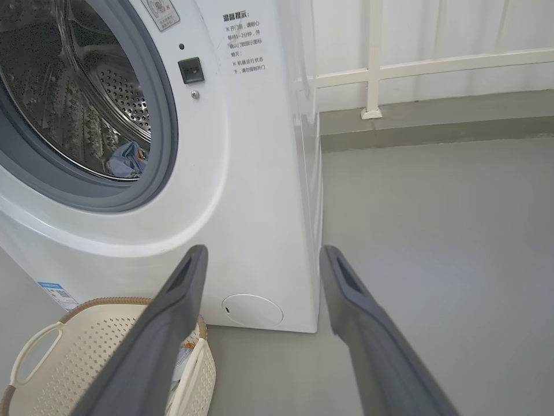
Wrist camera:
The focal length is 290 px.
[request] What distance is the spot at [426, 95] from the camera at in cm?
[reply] 105.3
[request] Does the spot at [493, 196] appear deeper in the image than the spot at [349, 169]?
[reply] Nope
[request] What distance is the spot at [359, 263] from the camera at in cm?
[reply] 62.4
